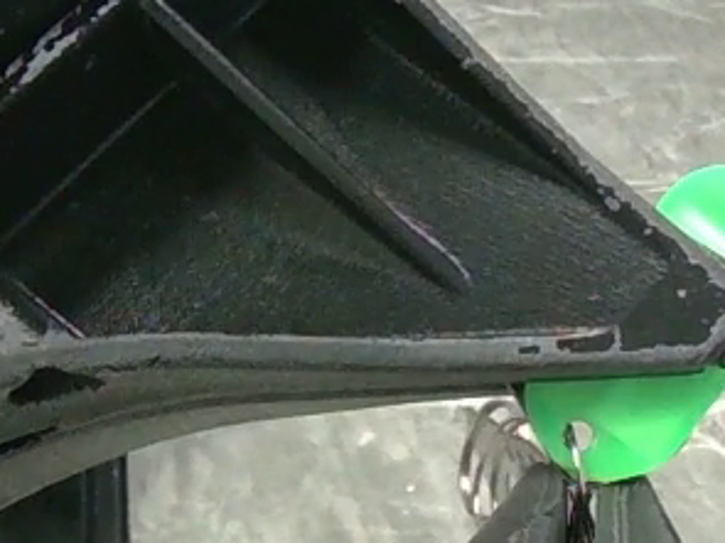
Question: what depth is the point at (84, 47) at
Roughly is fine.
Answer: 13 cm

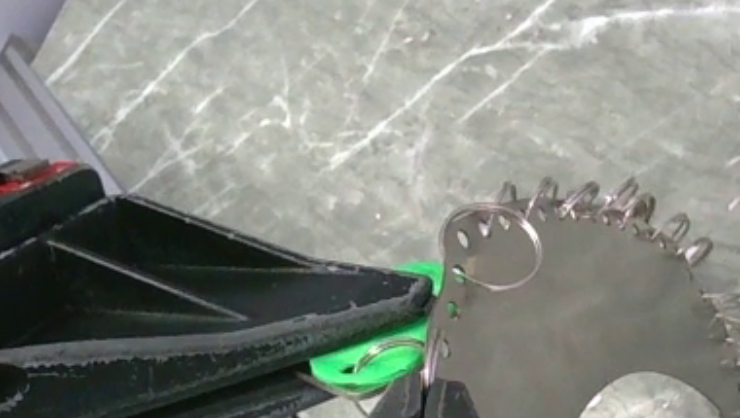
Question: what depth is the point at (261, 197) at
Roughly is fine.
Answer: 53 cm

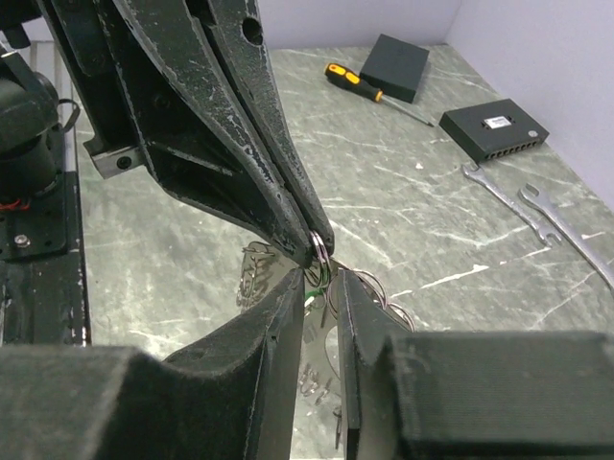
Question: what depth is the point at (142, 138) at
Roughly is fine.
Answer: 16 cm

